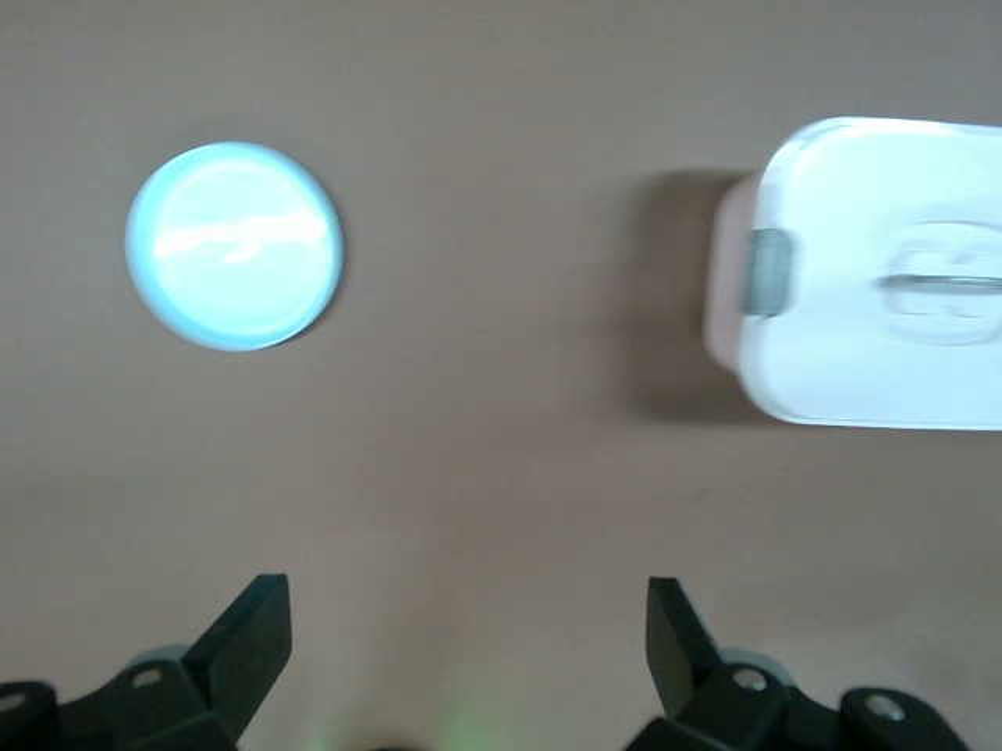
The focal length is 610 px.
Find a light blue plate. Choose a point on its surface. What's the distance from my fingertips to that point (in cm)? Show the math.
Where the fingertips would meet: pixel (467, 611), depth ≈ 16.4 cm
Light blue plate: pixel (235, 251), depth ≈ 56.4 cm
Ahead = object depth − fingertip depth = 56.4 − 16.4 = 40.0 cm
Right of the fingertips ≈ -24.2 cm
Down from the fingertips ≈ -18.5 cm
Straight-line distance = √(ahead² + right² + down²) = √(40.0² + (-24.2)² + (-18.5)²) = 50.3 cm
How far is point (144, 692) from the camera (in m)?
0.100
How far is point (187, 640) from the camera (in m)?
0.641
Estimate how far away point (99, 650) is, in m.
0.634
